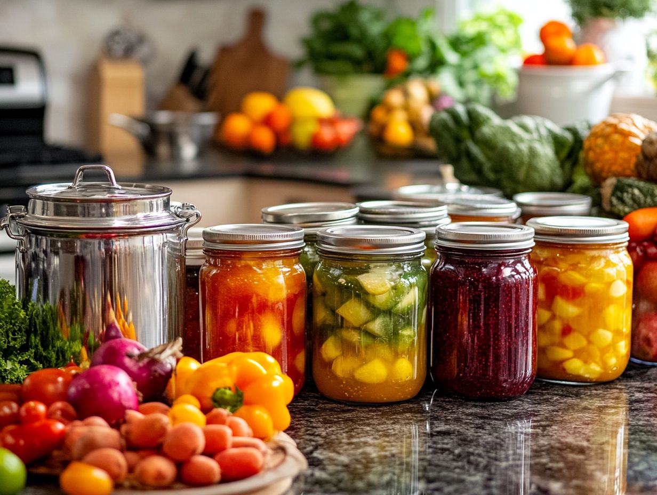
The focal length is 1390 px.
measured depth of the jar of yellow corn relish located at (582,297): 43.8 inches
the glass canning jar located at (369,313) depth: 41.2 inches
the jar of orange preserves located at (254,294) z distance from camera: 41.4 inches
